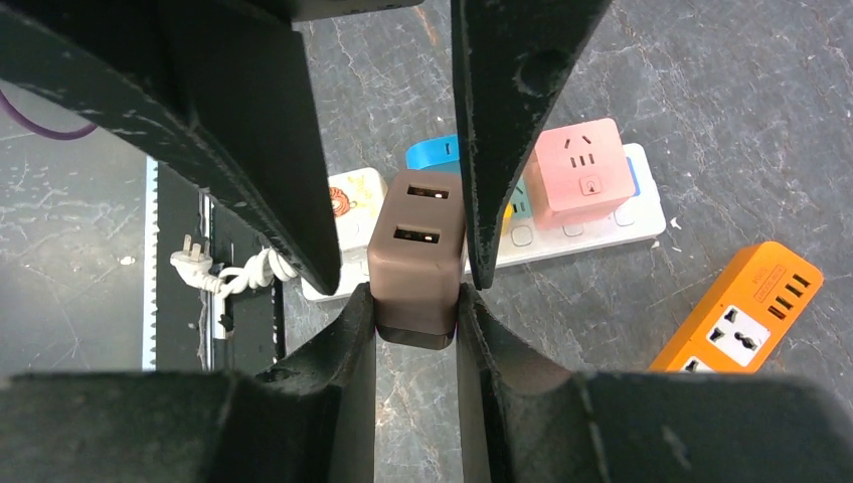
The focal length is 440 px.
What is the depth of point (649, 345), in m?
0.356
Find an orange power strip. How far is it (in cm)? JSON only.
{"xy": [747, 311], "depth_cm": 32.5}
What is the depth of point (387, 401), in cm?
36.8
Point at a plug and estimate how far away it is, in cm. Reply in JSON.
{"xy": [415, 257], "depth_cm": 11.5}
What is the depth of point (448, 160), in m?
0.248
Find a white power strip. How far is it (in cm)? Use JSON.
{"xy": [635, 223], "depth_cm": 34.5}
